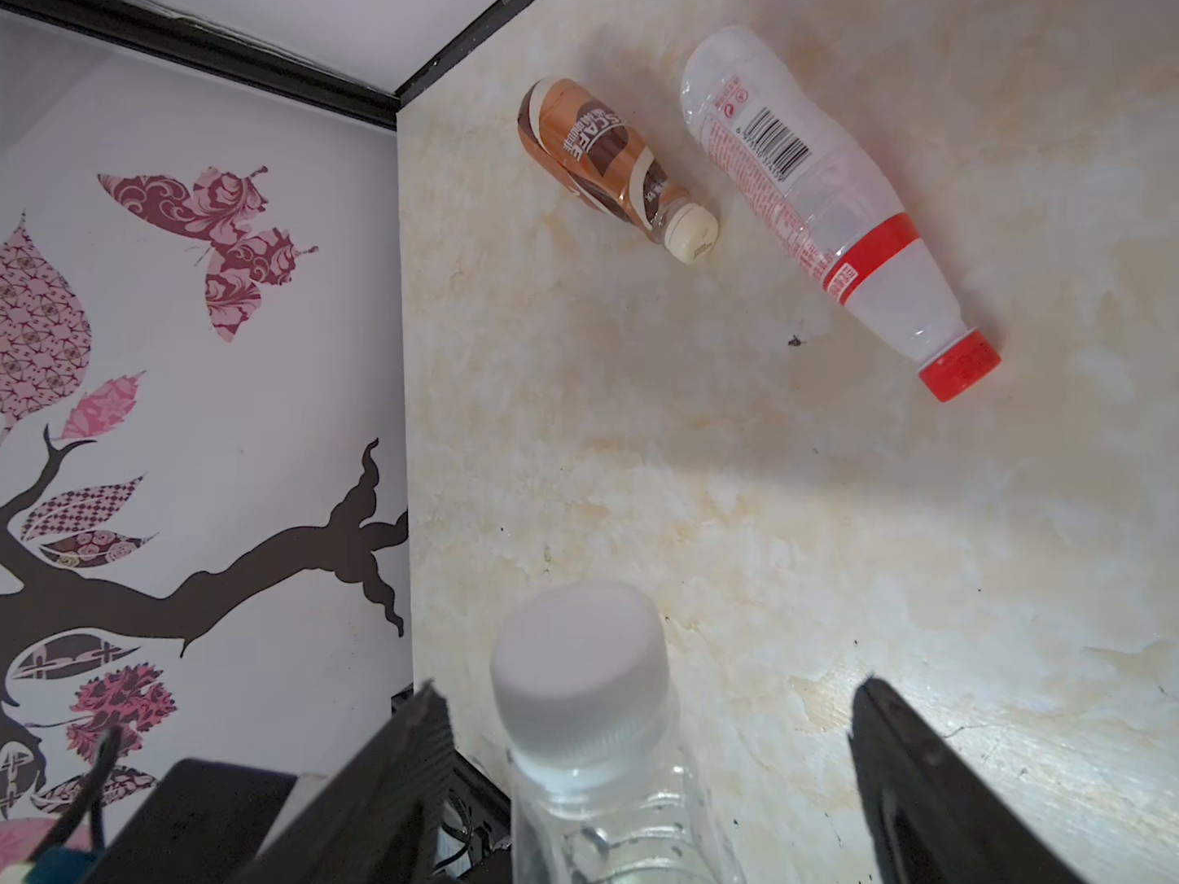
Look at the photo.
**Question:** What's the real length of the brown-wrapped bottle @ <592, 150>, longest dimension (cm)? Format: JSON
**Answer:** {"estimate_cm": 16.4}

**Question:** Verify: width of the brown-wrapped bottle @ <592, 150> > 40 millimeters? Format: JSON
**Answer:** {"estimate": true}

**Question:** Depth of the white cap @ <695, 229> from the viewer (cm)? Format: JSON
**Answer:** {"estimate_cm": 33.0}

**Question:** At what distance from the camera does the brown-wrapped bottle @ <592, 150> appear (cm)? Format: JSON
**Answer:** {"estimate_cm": 35.0}

